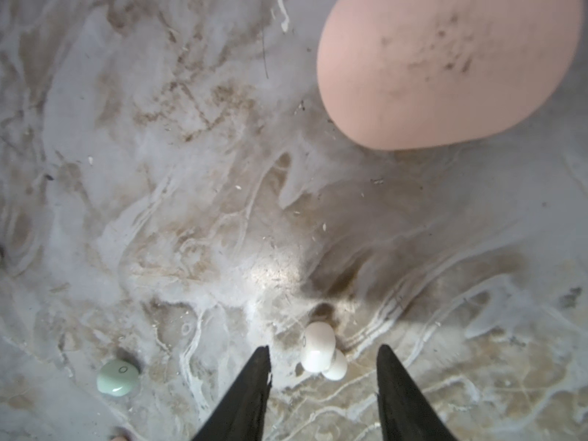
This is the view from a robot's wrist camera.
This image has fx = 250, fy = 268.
The white earbud at 318,349 sits 11 cm from the camera.
